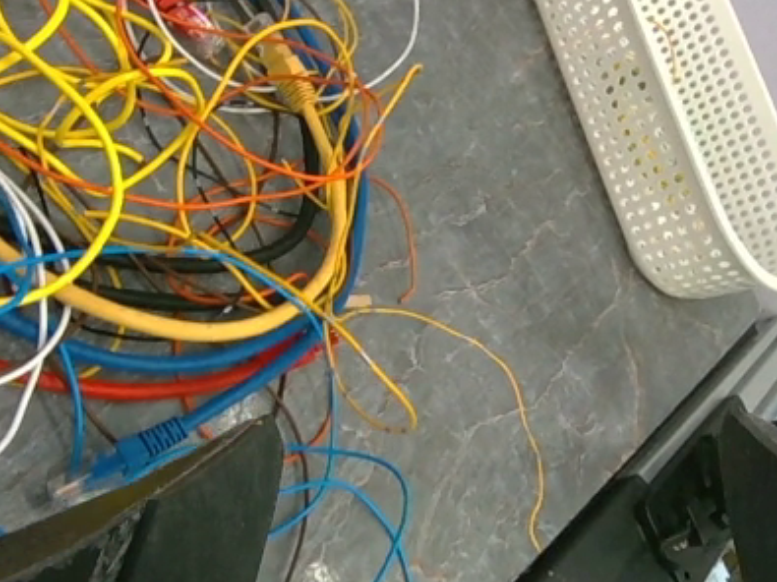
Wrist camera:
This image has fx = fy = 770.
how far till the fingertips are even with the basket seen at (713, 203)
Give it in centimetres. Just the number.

31.0

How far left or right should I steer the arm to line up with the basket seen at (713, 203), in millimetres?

138 to the right

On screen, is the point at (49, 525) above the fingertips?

no

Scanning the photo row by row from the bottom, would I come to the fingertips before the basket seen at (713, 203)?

yes

